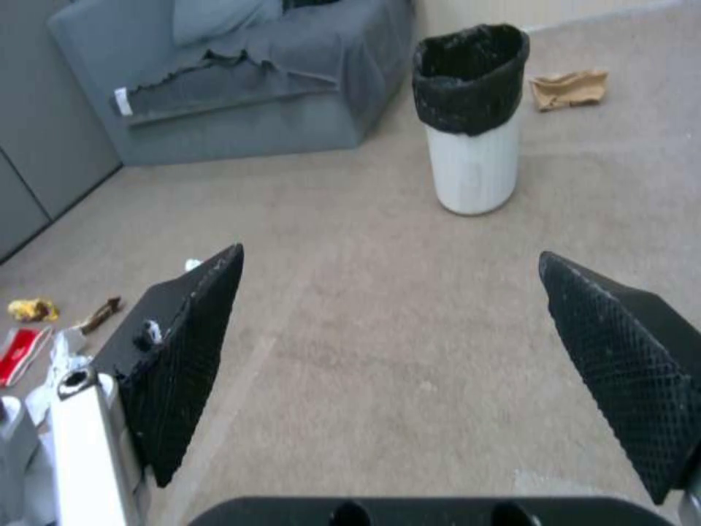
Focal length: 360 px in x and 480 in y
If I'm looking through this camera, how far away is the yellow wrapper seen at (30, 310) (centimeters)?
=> about 113.4 cm
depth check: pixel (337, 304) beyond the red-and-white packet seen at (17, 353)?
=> no
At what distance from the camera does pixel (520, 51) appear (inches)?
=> about 27.6 in
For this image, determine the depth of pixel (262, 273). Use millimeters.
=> about 932 mm
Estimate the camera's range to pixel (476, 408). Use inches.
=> about 21.8 in
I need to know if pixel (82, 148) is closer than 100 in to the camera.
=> yes
